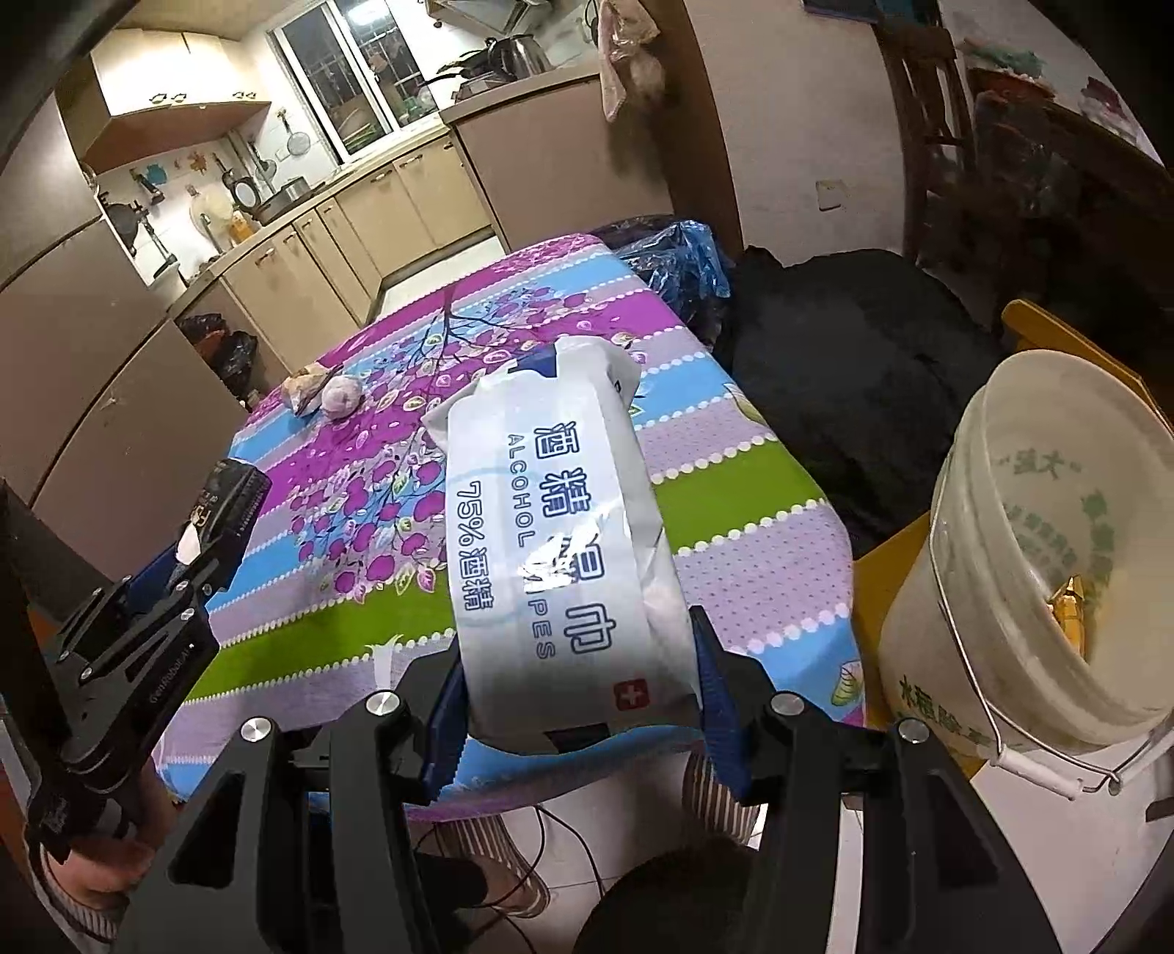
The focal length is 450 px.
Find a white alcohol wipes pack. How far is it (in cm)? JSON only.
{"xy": [557, 528], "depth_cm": 10.0}
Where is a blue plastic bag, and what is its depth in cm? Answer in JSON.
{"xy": [683, 265], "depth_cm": 85.6}
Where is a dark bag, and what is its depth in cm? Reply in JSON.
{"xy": [850, 367], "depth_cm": 69.0}
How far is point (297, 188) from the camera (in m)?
1.65
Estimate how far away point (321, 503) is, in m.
0.34
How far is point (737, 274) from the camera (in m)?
0.95
